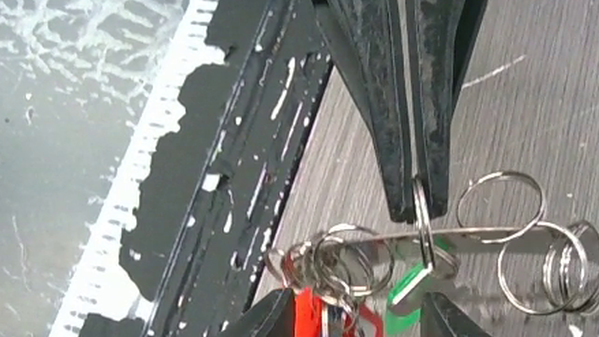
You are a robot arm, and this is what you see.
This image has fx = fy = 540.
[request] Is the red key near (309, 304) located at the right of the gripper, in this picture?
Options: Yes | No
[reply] No
